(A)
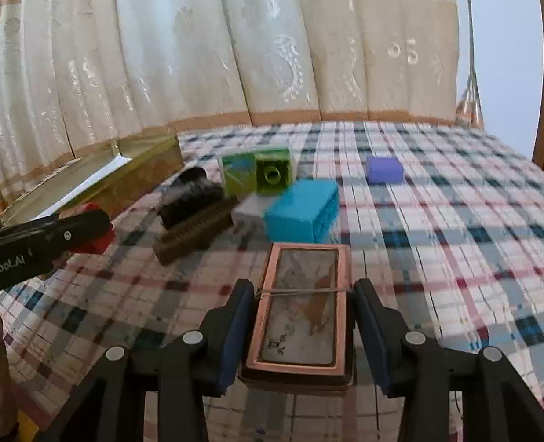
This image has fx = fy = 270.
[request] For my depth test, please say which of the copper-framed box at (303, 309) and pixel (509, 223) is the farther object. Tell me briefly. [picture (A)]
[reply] Pixel (509, 223).
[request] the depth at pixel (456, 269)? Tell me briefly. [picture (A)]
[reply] Depth: 6.4 inches.
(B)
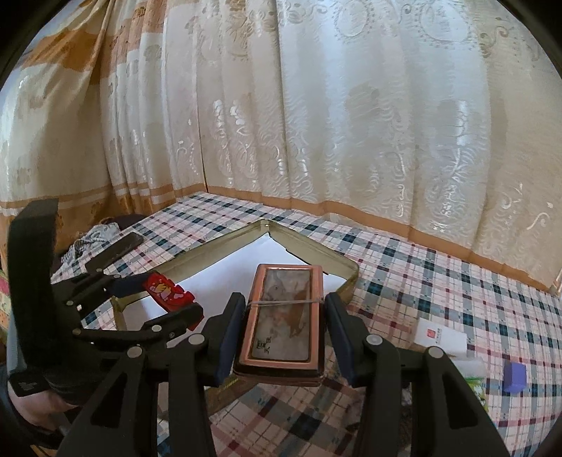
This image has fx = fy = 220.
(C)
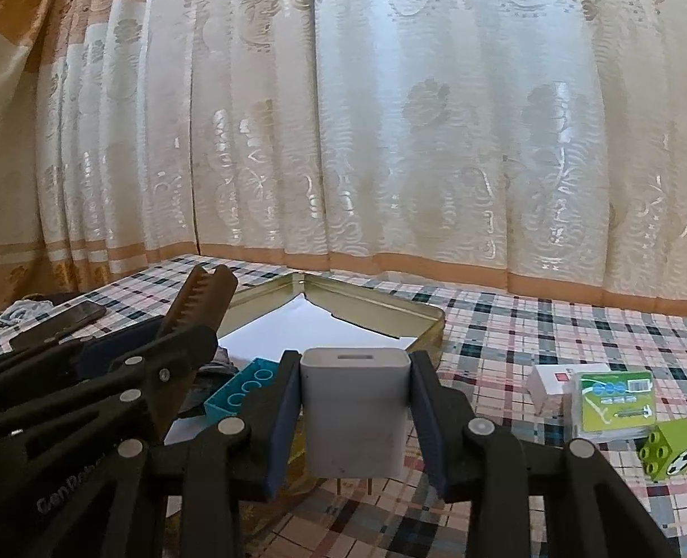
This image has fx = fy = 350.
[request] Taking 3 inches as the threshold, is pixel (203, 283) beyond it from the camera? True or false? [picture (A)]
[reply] true
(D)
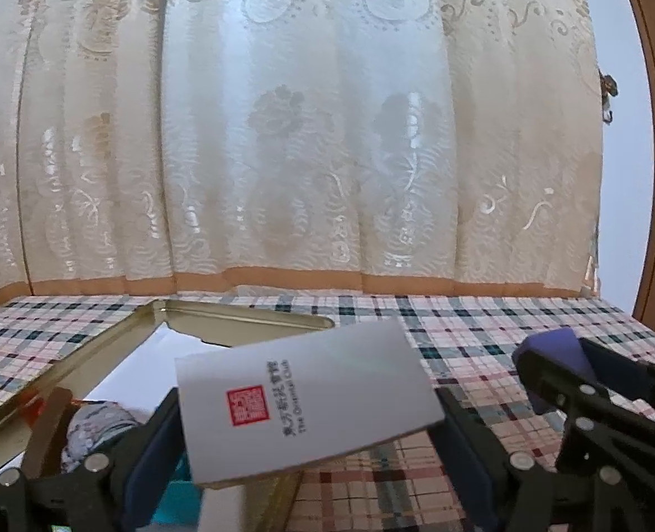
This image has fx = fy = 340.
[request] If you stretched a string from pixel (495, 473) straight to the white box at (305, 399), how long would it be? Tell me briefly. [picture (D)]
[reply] About 2.2 inches, straight-line.
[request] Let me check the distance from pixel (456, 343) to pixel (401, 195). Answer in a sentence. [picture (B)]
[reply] I'd say 11.3 inches.
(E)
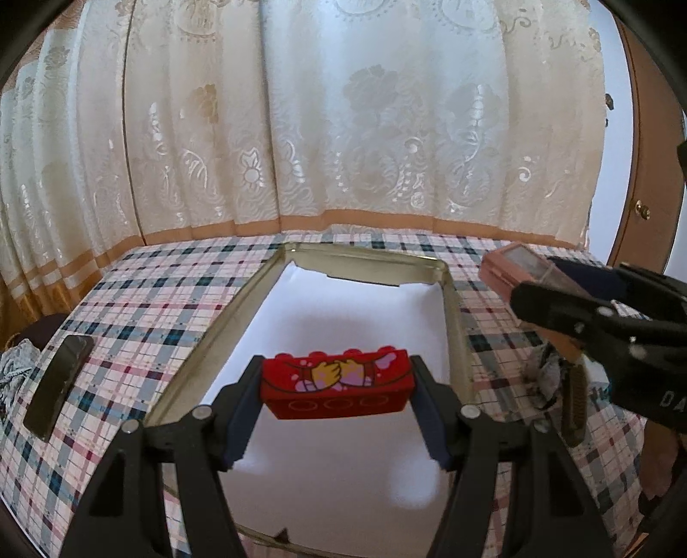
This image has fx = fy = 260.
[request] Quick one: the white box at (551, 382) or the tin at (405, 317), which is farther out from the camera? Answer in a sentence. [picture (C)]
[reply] The more distant is the tin.
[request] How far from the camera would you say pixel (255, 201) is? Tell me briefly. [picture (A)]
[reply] Maybe 9.5 inches.
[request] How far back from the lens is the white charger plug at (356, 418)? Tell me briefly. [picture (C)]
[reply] 4.3 inches or so.
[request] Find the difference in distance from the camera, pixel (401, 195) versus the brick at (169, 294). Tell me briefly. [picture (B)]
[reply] By about 8.1 inches.
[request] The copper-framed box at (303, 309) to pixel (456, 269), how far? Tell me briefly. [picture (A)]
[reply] About 5.3 inches, straight-line.
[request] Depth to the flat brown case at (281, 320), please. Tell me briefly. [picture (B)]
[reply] About 4.1 inches.
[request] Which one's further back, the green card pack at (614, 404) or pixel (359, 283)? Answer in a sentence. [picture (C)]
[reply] I think pixel (359, 283).
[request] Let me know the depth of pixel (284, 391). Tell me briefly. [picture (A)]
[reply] 3.6 inches or so.
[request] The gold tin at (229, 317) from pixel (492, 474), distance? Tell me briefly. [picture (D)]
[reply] Around 11.9 inches, point to point.
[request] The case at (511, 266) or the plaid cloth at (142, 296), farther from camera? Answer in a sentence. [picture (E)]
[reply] The plaid cloth is more distant.
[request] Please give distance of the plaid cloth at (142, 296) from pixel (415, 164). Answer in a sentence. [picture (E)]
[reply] It comes to 18.9 inches.
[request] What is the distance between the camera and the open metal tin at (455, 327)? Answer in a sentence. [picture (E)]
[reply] That's 8.2 inches.
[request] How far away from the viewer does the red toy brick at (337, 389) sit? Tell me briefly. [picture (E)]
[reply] 3.9 inches from the camera.
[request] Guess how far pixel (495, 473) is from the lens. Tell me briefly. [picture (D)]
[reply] About 2.5 inches.
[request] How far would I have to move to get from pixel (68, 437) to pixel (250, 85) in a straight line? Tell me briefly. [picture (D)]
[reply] Approximately 18.3 inches.
